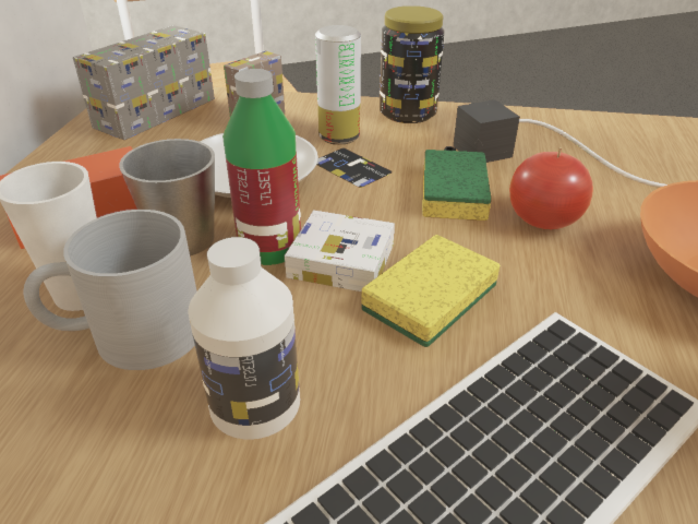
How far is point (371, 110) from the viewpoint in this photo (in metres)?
0.849

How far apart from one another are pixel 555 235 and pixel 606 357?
0.611 ft

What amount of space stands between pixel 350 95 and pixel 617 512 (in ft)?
1.748

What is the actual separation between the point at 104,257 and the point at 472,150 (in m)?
0.437

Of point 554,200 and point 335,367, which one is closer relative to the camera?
point 335,367

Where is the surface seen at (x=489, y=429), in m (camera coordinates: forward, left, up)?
(0.397, -0.093, -0.111)

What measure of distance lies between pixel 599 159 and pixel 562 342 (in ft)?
1.148

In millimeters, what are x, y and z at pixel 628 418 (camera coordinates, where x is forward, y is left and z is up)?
(403, -189, -106)

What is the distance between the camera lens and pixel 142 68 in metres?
0.758

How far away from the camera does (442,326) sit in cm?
48.5

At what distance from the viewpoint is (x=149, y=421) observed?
42.5cm

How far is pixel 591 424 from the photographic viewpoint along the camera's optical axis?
0.404 meters

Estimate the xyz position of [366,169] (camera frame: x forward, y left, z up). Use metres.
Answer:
(0.711, -0.021, 0.109)

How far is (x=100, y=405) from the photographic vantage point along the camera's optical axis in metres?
0.436

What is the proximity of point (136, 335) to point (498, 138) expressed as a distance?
0.473m

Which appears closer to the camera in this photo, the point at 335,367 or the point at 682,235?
the point at 335,367

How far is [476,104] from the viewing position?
73.4cm

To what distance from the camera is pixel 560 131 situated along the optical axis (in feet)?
2.582

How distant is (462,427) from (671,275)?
0.819ft

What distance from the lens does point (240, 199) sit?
53.0cm
